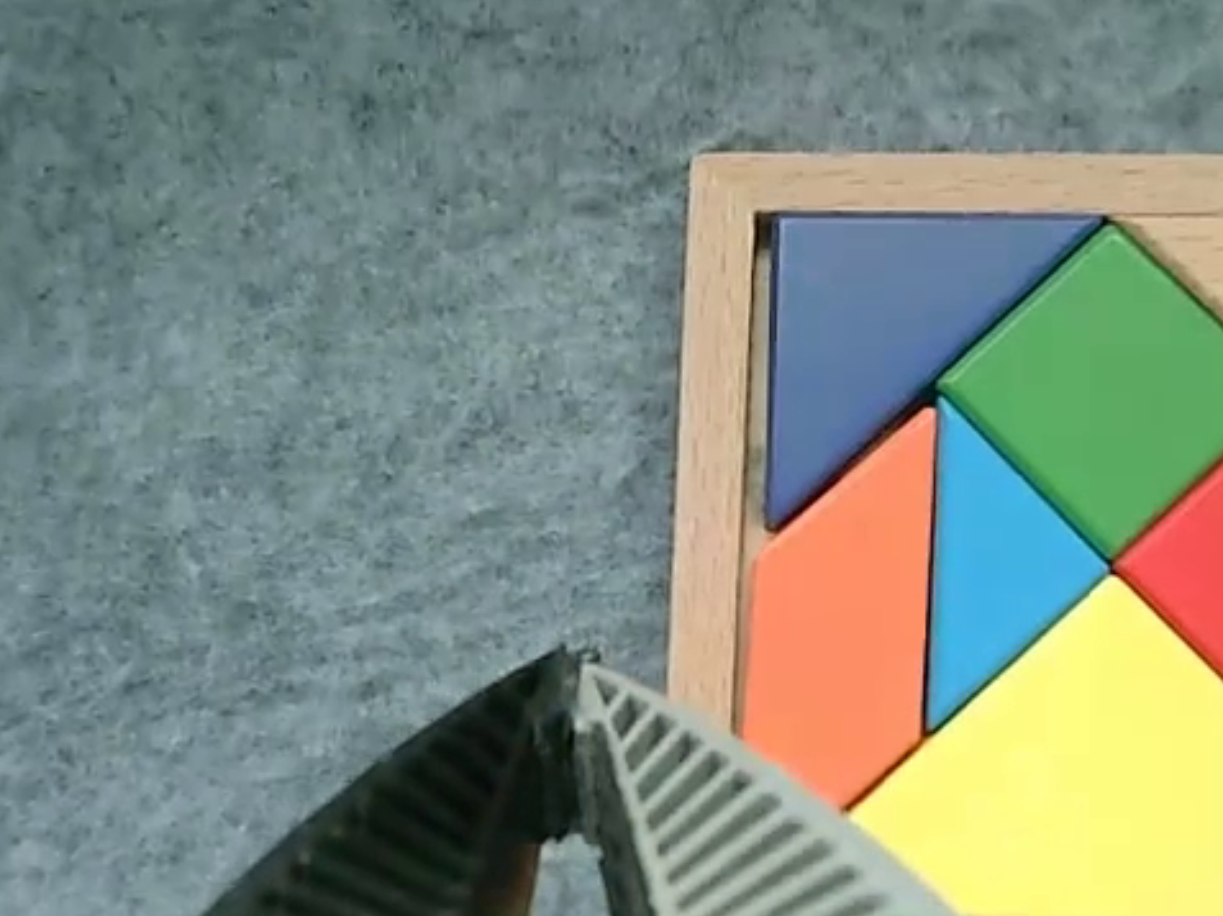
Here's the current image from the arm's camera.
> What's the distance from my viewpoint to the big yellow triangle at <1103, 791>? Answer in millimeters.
~160 mm
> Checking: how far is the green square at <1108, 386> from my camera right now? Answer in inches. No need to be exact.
~7 in
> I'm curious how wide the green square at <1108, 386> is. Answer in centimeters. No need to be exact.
~3 cm
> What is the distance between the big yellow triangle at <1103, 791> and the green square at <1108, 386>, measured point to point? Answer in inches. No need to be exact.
~2 in
